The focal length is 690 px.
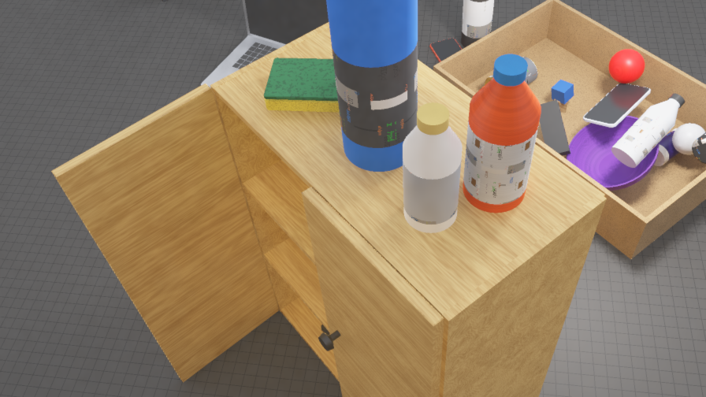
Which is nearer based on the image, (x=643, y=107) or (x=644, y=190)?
(x=644, y=190)

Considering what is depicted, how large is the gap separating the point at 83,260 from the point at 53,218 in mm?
155

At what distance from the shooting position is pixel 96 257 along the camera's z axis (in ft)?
4.845

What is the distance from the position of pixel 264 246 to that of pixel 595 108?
82.1cm

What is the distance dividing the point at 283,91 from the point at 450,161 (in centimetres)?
28.4

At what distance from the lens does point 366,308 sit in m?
0.816

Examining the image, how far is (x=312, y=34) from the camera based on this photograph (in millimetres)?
963

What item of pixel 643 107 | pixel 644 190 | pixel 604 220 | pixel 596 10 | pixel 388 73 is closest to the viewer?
pixel 388 73

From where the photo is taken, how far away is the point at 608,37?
1649 mm

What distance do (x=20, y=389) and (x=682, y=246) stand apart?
1.320m

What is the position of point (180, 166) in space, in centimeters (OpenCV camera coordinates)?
(-23.9, -4.4, 95.2)

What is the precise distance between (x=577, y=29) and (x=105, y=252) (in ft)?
4.214

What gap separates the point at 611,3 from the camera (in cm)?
190.2

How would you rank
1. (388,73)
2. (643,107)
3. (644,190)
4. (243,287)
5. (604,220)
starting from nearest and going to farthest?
(388,73) < (243,287) < (604,220) < (644,190) < (643,107)

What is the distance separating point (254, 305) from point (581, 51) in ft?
3.470

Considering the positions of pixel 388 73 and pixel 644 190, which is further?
pixel 644 190

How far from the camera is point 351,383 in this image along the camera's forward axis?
3.636 ft

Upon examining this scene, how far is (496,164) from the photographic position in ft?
2.249

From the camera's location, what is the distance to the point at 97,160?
852 millimetres

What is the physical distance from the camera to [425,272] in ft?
2.308

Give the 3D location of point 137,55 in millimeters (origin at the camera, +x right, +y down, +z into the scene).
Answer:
(-596, -395, 1904)

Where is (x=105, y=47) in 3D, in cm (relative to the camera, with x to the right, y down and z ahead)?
(-69.4, -42.4, 193.6)
